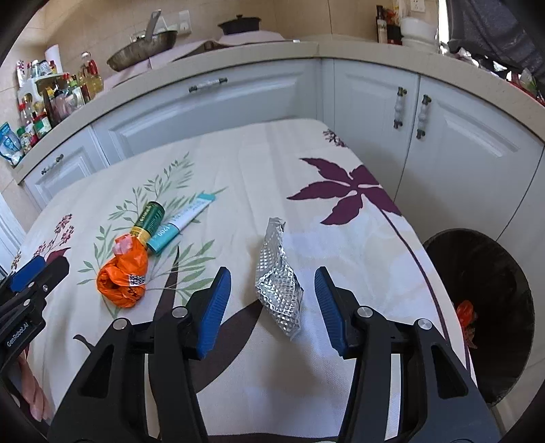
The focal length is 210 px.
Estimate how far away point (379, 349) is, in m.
0.06
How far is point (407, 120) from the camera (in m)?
0.42
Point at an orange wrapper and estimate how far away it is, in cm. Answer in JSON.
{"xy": [123, 279], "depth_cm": 12.0}
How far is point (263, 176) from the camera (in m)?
0.24
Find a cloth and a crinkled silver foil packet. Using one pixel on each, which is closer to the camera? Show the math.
Cloth: pixel (255, 164), depth: about 25.9 cm
Crinkled silver foil packet: pixel (278, 279), depth: about 12.9 cm
Comparison: 12.9 < 25.9
Closer: crinkled silver foil packet
